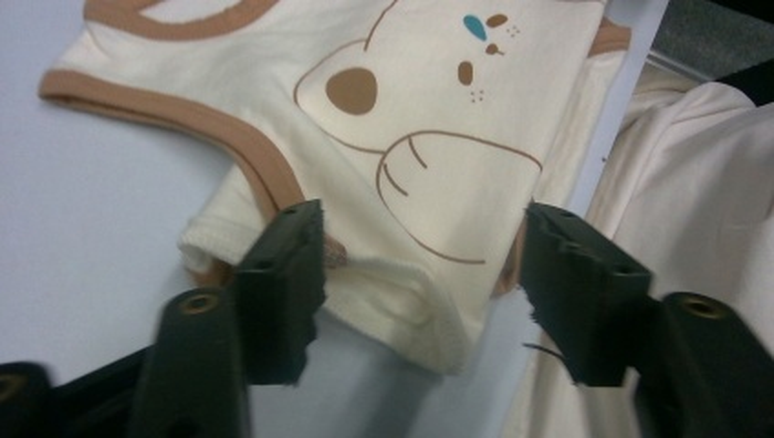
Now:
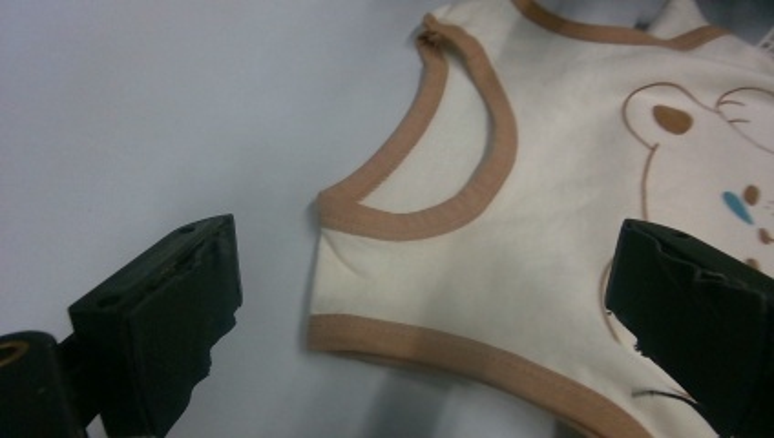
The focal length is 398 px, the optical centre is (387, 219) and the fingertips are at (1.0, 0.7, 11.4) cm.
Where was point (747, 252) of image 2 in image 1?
[466, 57]
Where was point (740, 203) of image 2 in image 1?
[481, 25]
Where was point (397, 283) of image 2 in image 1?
[138, 65]
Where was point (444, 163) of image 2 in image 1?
out of view
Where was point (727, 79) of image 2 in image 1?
out of view
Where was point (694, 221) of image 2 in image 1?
[422, 32]
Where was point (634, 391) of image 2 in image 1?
[284, 126]
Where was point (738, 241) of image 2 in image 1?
[461, 49]
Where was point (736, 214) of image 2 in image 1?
[472, 32]
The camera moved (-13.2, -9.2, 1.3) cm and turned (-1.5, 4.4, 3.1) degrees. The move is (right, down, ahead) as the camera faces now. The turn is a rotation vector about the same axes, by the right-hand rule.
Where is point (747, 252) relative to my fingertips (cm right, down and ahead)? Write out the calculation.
Match in image 1: (466, 57)
Lens distortion: small
Without the rotation = (466, 57) rotated by (1.5, -4.4, -3.1) degrees = (426, 43)
Shift in x = 426 - 747 = -321 px
Pixels from centre = 426 - 387 = 39 px
Depth = (focal length · move right - pixels from centre · move ahead) / shift = (398 · (-13.2) - 39 · 1.3) / (-321) = (-5253.6 - 50.7) / (-321) = -5304.3 / (-321) = 16.5 cm
Right of the camera ≈ 15.1 cm
Down from the camera ≈ 1.4 cm
Offset = (right, down, depth) - fingertips = (15.1, 1.4, 16.5) - (1.0, 0.7, 11.4) = (14.1, 0.7, 5.1) cm
Would the fingertips close on that exact spot? no
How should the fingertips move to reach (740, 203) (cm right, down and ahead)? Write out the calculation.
Match in image 1: (481, 25)
Lens distortion: small
Without the rotation = (481, 25) rotated by (1.5, -4.4, -3.1) degrees = (439, 11)
Shift in x = 439 - 740 = -301 px
Pixels from centre = 439 - 387 = 52 px
Depth = (focal length · move right - pixels from centre · move ahead) / shift = (398 · (-13.2) - 52 · 1.3) / (-301) = (-5253.6 - 67.6) / (-301) = -5321.2 / (-301) = 17.7 cm
Right of the camera ≈ 15.9 cm
Down from the camera ≈ -0.7 cm
Offset = (right, down, depth) - fingertips = (15.9, -0.7, 17.7) - (1.0, 0.7, 11.4) = (14.9, -1.4, 6.3) cm
Would the fingertips close on that exact spot? no
